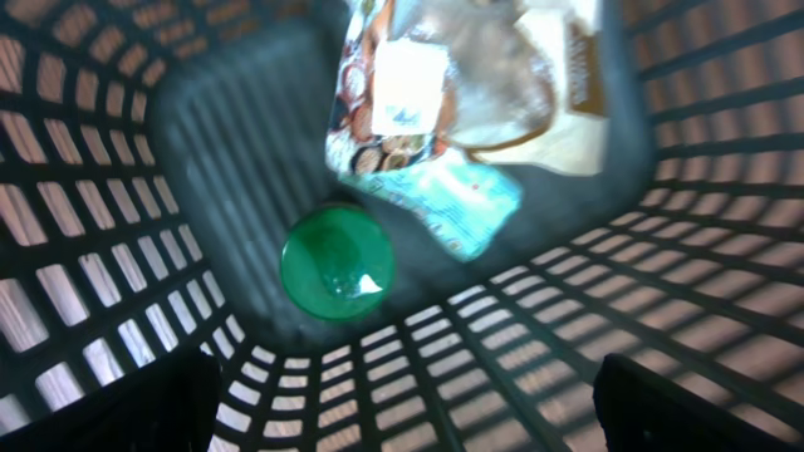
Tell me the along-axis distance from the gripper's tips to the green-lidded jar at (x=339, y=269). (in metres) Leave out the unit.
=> 0.125
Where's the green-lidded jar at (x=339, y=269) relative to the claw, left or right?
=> left
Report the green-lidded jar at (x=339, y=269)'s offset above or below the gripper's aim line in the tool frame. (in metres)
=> 0.050 down
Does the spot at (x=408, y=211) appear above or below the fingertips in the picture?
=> above
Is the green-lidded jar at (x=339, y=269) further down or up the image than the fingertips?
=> up
